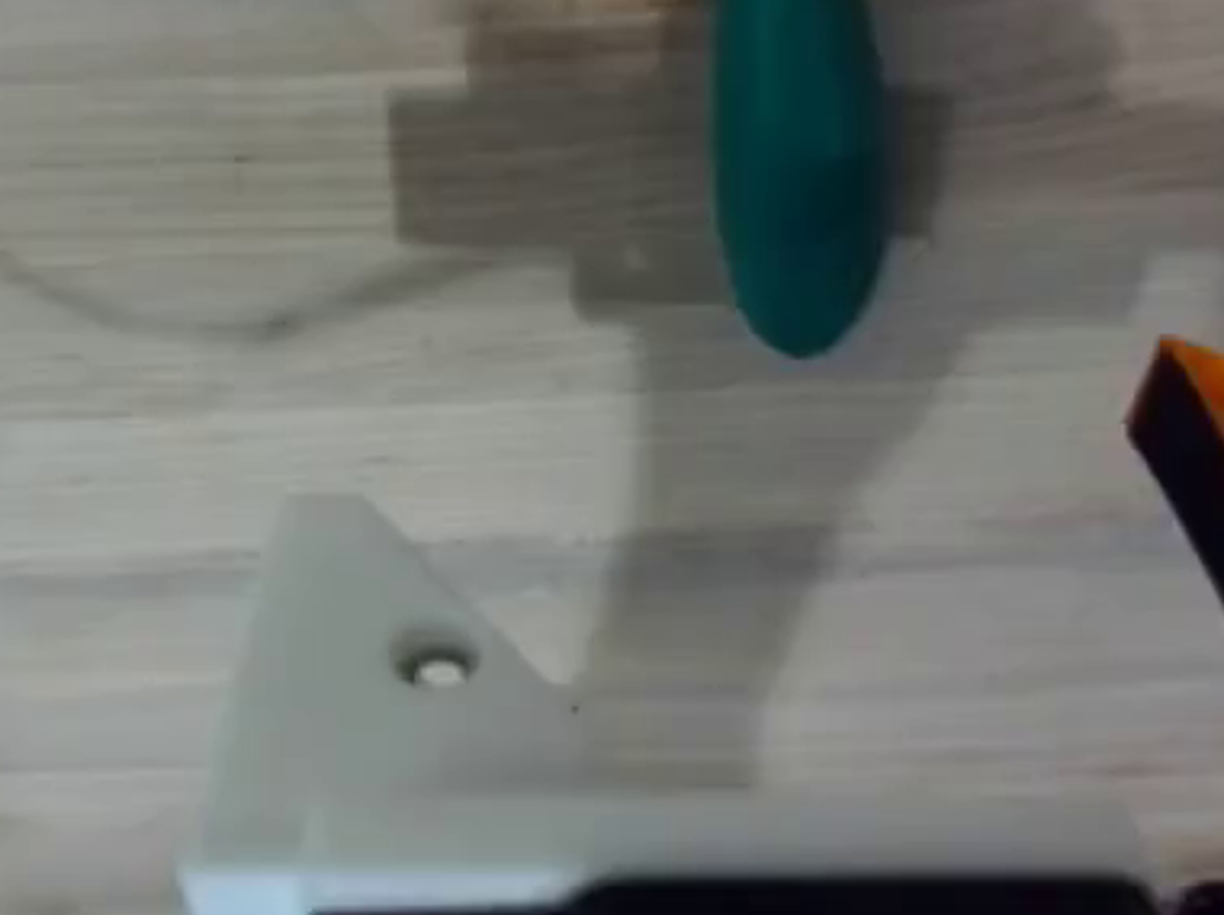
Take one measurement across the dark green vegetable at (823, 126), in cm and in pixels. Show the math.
Actual size ≈ 3.3 cm
Opposite edges: (712, 131), (888, 124)
Apparent size = √((888 - 712)² + (131 - 124)²) = 176 px
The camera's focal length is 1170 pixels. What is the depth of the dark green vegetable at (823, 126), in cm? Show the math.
Depth = focal length · actual size / apparent size = 1170 · 3.3 / 176 = 21.9 cm
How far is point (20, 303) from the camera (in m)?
0.264
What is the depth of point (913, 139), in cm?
24.6
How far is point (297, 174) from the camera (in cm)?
25.0
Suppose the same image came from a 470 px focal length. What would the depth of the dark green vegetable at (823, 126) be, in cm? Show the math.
Depth = focal length · actual size / apparent size = 470 · 3.3 / 176 = 8.8 cm
